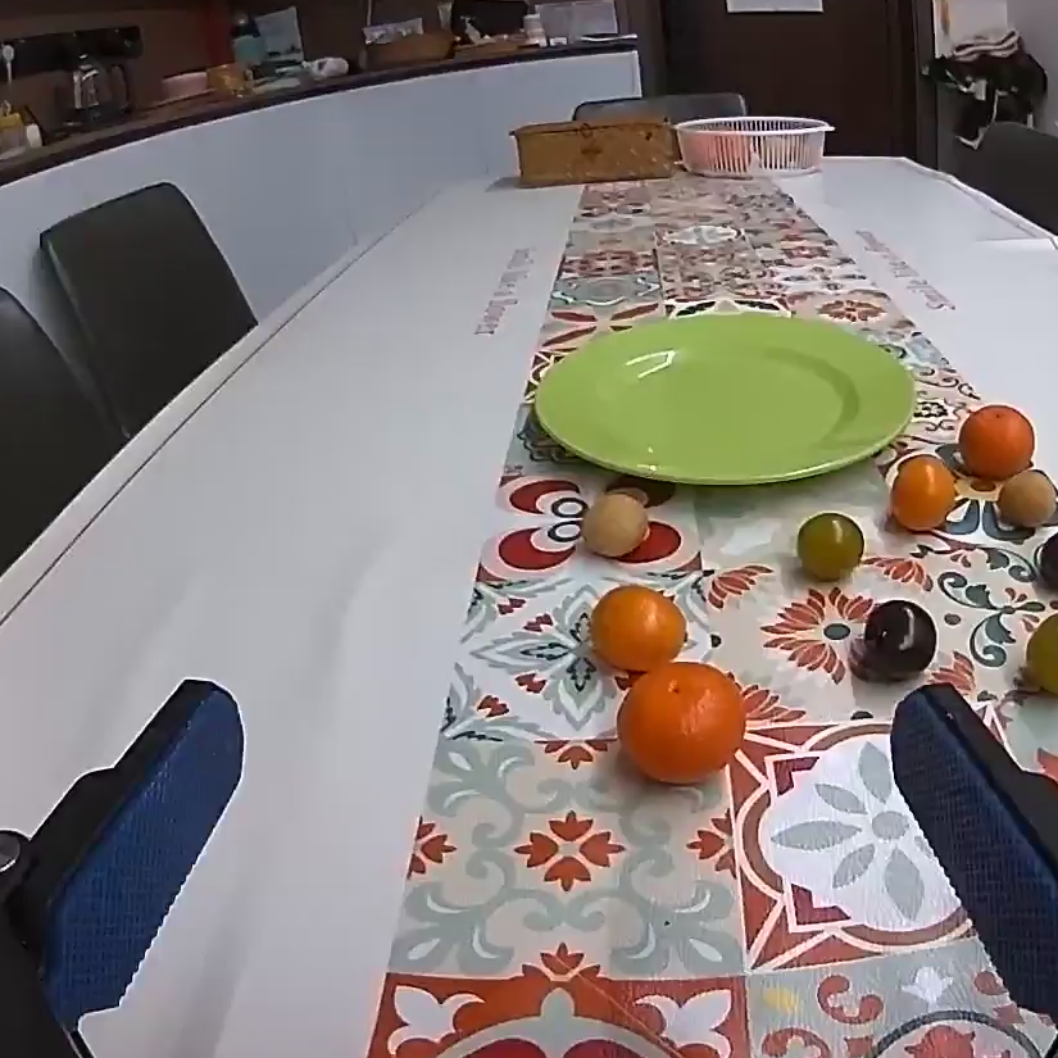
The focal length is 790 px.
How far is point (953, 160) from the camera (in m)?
2.21
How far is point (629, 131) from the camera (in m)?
1.19
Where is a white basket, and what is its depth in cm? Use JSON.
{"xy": [743, 145], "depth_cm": 116.6}
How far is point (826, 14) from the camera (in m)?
2.25
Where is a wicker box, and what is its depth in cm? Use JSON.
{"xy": [600, 150], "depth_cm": 120.9}
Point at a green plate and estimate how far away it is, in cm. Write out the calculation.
Location: (700, 399)
Edge pixels: (535, 398), (912, 398)
Apparent size = 912 − 535 = 377 px
Physical size ≈ 21.6 cm
Distance from the camera = focal length × physical size ÷ apparent size = 790 × 21.6 ÷ 377 = 45.3 cm
